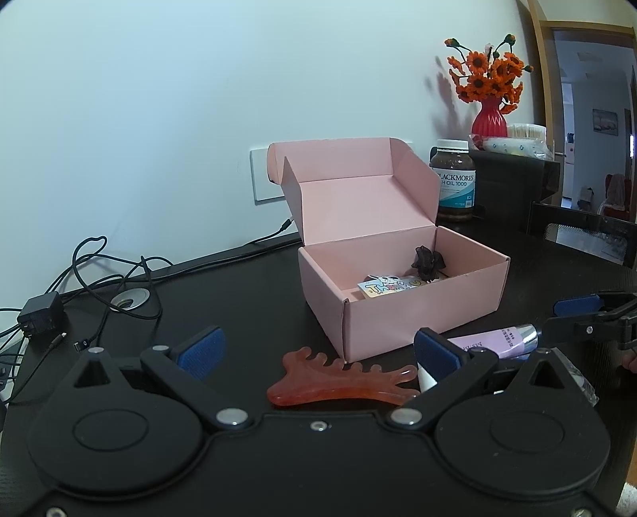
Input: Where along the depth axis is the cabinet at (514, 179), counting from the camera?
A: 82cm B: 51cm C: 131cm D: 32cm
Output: B
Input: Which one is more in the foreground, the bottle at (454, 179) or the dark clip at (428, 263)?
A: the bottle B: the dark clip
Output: B
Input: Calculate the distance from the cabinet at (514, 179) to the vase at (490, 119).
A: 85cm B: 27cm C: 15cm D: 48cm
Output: B
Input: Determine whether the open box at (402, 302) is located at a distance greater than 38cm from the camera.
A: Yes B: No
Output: B
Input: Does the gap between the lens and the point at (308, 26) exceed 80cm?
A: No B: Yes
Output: A
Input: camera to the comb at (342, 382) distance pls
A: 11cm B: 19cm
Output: B
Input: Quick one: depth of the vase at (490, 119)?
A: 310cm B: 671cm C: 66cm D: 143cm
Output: C
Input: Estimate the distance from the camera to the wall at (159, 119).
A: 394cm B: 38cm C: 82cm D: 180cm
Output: B
